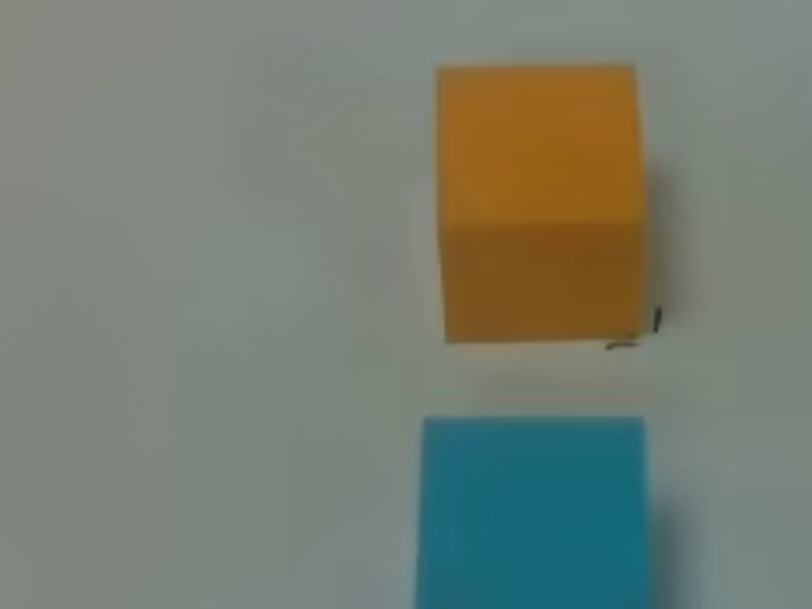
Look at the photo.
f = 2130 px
What is the distance between the camera and the orange cube @ (540, 169)?
=> Estimated at 41.5 centimetres.
how wide would u say the orange cube @ (540, 169) is
=> That'd be about 4.0 centimetres.
What depth would a depth sensor at the camera report for the blue matte cube @ (533, 607)?
=> The camera is 36.1 centimetres from the blue matte cube @ (533, 607).
Give an estimate of the distance between the orange cube @ (540, 169) and the blue matte cube @ (533, 607).
=> I get 9.6 centimetres.
